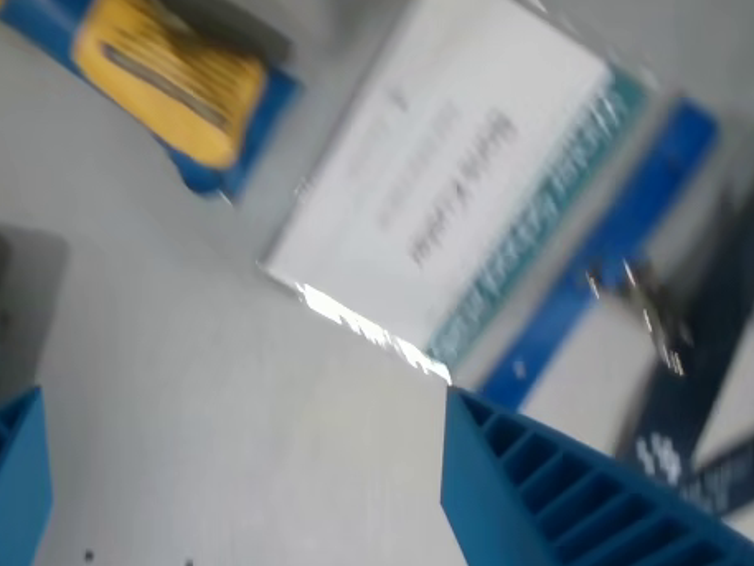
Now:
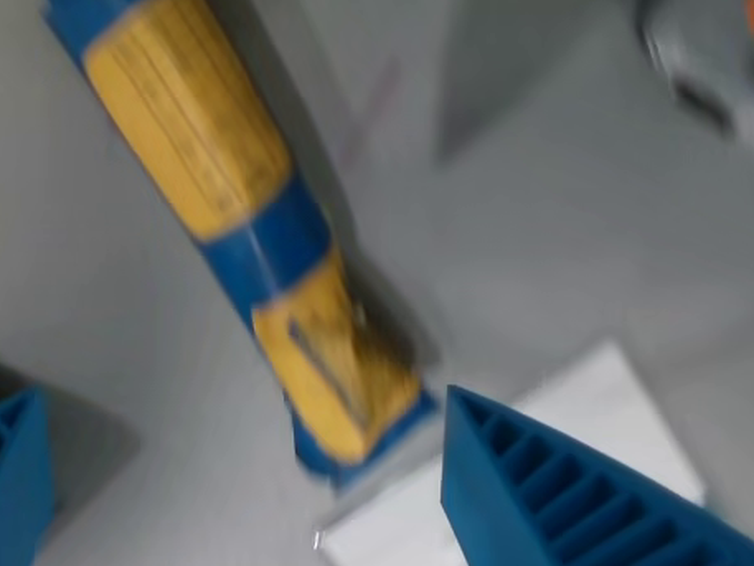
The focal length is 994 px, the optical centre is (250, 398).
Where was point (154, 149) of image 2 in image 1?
out of view
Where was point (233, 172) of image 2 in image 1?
out of view
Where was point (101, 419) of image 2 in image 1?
[22, 237]
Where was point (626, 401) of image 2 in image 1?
[484, 8]
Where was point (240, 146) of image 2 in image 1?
out of view
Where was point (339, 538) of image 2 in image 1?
[281, 264]
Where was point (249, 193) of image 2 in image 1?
out of view
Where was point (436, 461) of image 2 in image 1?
[334, 149]
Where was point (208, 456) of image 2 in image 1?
[129, 233]
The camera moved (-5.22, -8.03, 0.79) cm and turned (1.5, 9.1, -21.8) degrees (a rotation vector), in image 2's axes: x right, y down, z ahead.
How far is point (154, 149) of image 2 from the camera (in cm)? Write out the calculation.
Match in image 1: out of view, so can't triangulate
Depth by eye ≈ 23.4 cm
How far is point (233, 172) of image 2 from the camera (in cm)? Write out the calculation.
Match in image 1: out of view, so can't triangulate
Depth by eye ≈ 23.1 cm
